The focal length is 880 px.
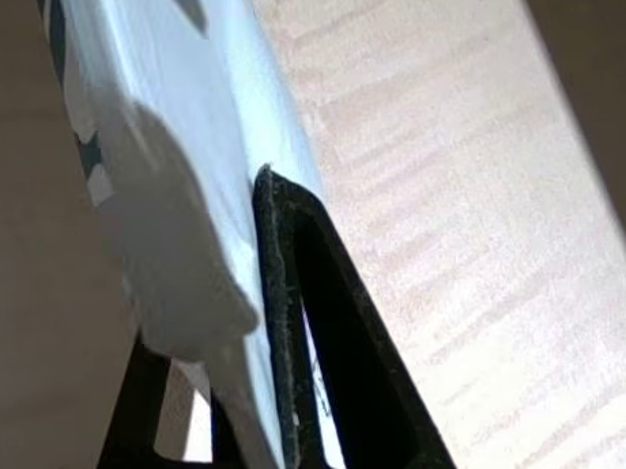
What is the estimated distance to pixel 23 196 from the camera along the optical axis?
0.20 metres

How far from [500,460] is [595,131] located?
10.4 cm

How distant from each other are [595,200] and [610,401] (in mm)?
59

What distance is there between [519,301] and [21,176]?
14.3 cm

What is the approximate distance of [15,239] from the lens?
201 millimetres

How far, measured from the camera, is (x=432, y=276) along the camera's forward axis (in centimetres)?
24.8

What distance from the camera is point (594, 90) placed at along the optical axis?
28.5cm

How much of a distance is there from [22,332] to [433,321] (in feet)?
0.36

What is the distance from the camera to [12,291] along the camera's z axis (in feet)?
0.66

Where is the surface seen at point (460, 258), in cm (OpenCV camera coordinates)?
(4.0, 0.7, 25.3)

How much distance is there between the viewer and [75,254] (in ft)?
0.68

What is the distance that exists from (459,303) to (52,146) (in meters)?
0.12

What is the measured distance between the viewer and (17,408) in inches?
7.77

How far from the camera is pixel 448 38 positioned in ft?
0.87

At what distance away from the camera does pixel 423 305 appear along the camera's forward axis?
0.807 ft

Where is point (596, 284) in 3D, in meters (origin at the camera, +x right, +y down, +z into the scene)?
(0.081, 0.014, 0.272)

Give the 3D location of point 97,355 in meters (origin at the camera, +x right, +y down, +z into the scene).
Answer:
(-0.052, 0.029, 0.205)
